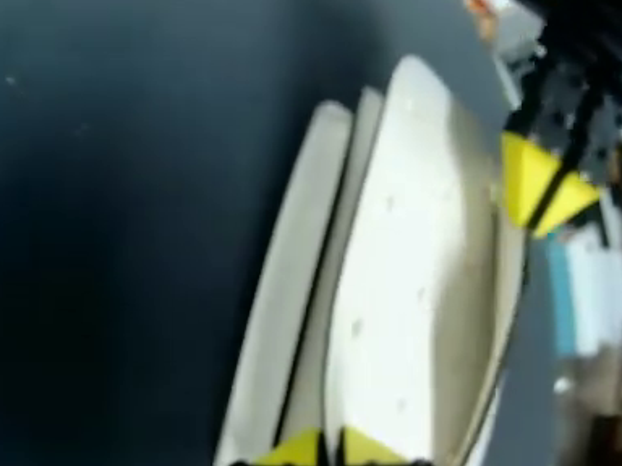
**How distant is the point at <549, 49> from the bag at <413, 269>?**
12.2 centimetres.

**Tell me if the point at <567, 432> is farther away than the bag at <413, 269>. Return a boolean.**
True

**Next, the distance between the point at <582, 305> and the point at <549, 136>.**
158.3 centimetres.

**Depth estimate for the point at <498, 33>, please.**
270.0 centimetres.

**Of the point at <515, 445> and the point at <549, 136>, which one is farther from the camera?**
The point at <515, 445>.

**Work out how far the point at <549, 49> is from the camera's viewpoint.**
11.0 centimetres.

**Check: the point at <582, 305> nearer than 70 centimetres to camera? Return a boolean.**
False

